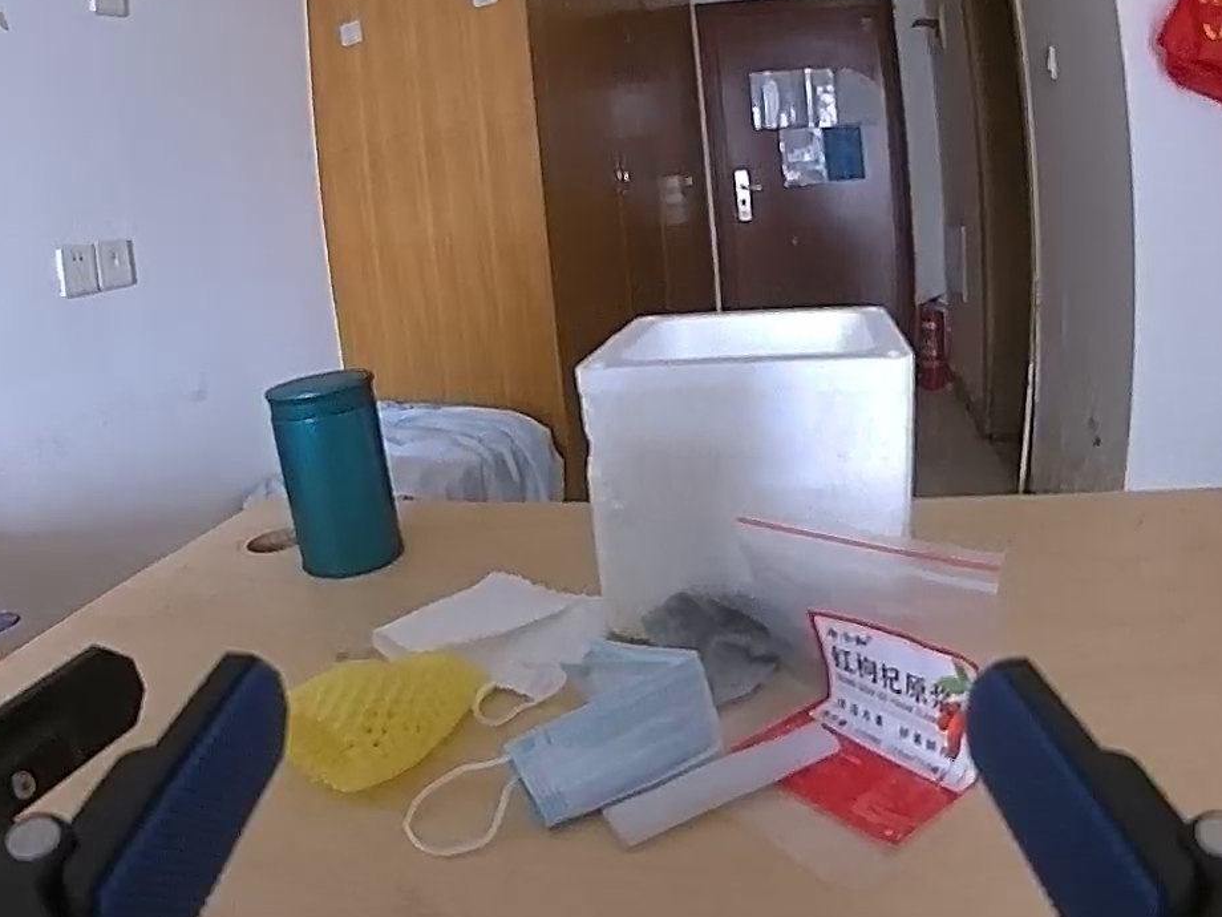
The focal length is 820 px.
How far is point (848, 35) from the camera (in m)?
3.69
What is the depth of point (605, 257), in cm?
223.7
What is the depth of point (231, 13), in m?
1.49
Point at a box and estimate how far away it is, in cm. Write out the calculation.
Position in the image: (775, 413)
Opposite edges: (589, 480), (911, 445)
Size in the image = √((911 − 589)² + (480 − 445)²) = 324 px
Physical size ≈ 17.1 cm
Depth = focal length × physical size / size in the image = 820 × 17.1 / 324 = 43.3 cm
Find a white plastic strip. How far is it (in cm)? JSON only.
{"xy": [701, 791], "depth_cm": 31.5}
